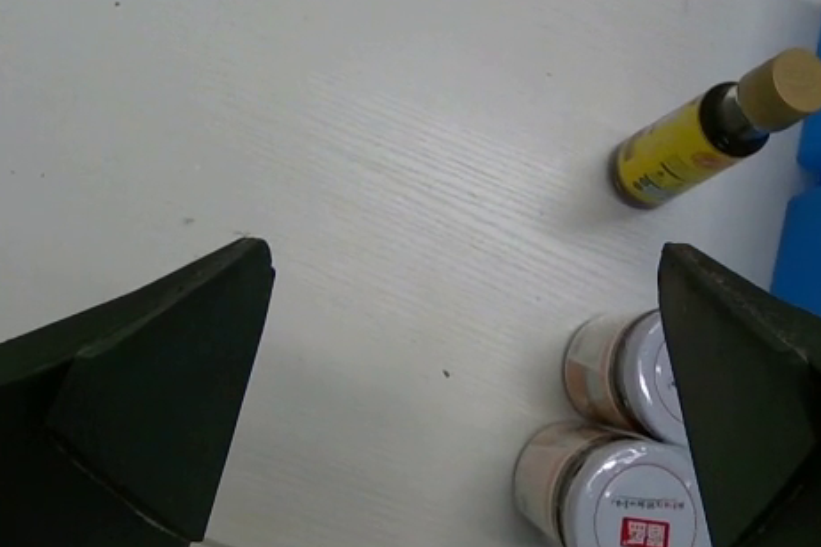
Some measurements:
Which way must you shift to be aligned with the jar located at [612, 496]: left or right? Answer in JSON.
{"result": "right"}
